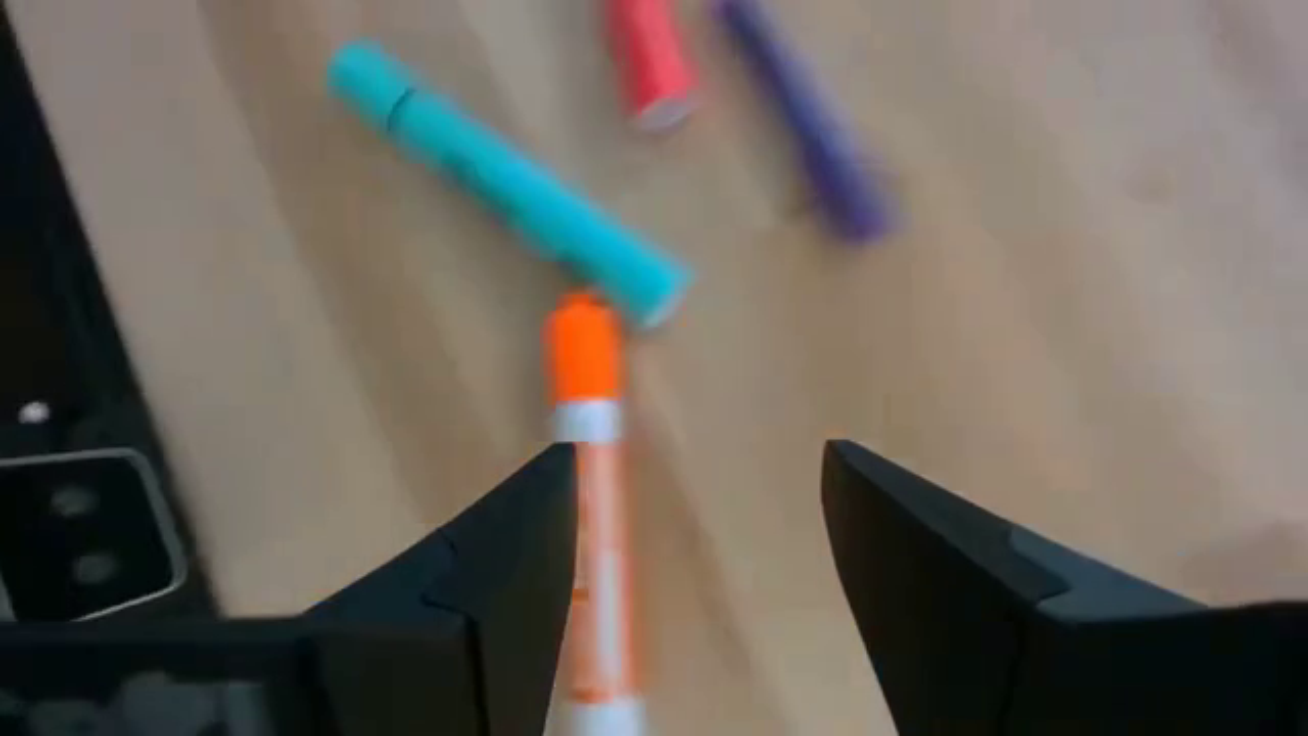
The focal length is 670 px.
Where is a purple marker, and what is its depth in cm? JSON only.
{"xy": [802, 119], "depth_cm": 18.1}
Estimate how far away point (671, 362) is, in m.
0.185
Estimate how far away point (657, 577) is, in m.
0.181
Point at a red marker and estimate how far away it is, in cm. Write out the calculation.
Pixel: (650, 58)
Edges: (618, 67), (686, 52)
Span in the image = √((686 - 618)² + (67 - 52)²) = 70 px
Physical span ≈ 1.9 cm
Distance = focal length × physical span / span in the image = 670 × 1.9 / 70 = 18.2 cm
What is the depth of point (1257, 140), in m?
0.170
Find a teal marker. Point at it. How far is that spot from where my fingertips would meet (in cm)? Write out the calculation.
Where the fingertips would meet: at (714, 476), depth ≈ 10.9 cm
Teal marker: at (501, 180), depth ≈ 18.5 cm
Forward = object depth - fingertip depth = 18.5 - 10.9 = 7.6 cm
Right of the fingertips ≈ -5.2 cm
Down from the fingertips ≈ -6.9 cm
Distance = √(forward² + right² + down²) = √(7.6² + (-5.2)² + (-6.9)²) = 11.5 cm
